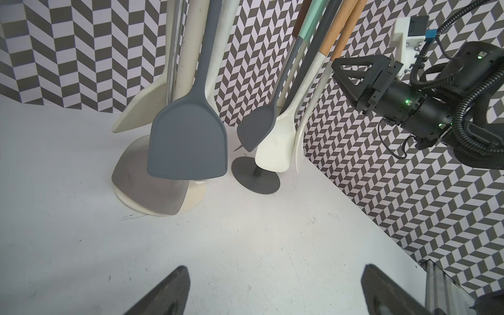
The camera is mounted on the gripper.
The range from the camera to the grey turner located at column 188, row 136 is 21.5 cm.
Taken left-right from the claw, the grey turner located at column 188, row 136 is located 9.5 cm to the left.
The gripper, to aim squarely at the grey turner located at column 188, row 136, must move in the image up.
